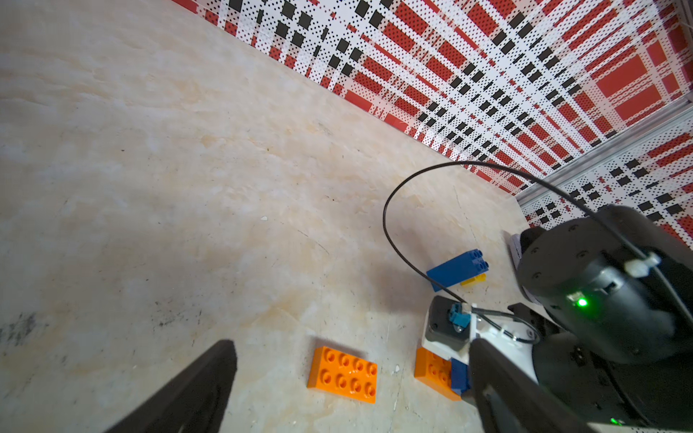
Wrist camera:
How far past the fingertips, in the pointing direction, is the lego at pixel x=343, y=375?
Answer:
Roughly 7.4 centimeters ahead of the tips.
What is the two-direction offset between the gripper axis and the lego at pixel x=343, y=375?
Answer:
You'd move 0.7 centimeters to the left and 13.6 centimeters down.
